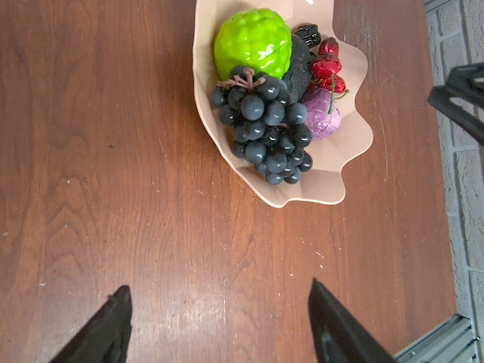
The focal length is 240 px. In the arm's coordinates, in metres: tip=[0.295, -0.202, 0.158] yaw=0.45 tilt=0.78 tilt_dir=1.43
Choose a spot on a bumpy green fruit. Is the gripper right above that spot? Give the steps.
Bumpy green fruit: at (252, 42)
Where the gripper would land: (143, 239)
Offset right in the picture ≈ 0.066 m
Offset up in the picture ≈ 0.159 m
Picture right, in the arm's axes = (cos(yaw), sin(yaw)) = (cos(0.45), sin(0.45)) = (0.900, 0.435)
Picture up, in the arm's axes = (-sin(yaw), cos(yaw)) = (-0.435, 0.900)
Move = offset right · picture right + offset up · picture up = 0.066 · (0.900, 0.435) + 0.159 · (-0.435, 0.900) = (-0.010, 0.172) m
New position = tip + move = (0.295, -0.202) + (-0.010, 0.172) = (0.285, -0.030) m
Distance to move = √((-0.010)² + 0.172²) = 0.172 m
Lined up (within 0.02 m)? 0.172 ≥ 0.02, so no
